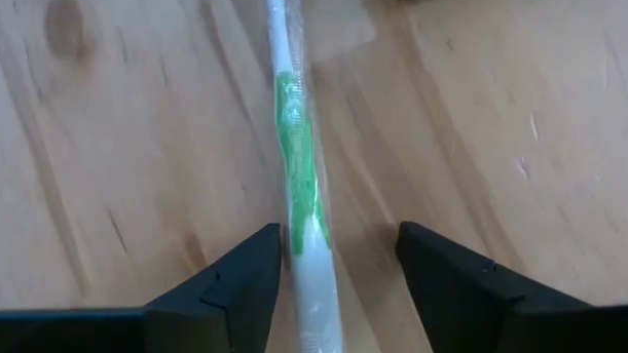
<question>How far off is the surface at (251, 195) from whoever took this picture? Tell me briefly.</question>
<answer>About 0.092 m from the camera.</answer>
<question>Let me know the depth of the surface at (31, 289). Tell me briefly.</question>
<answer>Around 0.098 m.</answer>
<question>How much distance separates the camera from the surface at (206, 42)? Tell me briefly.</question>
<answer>0.094 m or so.</answer>
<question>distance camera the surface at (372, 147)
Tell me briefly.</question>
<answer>0.093 m.</answer>
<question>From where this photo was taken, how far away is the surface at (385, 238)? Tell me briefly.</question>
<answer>Around 0.092 m.</answer>
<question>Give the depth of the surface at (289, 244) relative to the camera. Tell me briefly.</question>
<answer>0.091 m.</answer>
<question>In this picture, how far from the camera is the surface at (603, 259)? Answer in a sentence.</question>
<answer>It's about 0.087 m away.</answer>
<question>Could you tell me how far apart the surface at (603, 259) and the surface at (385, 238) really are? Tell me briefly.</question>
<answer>About 0.058 m.</answer>
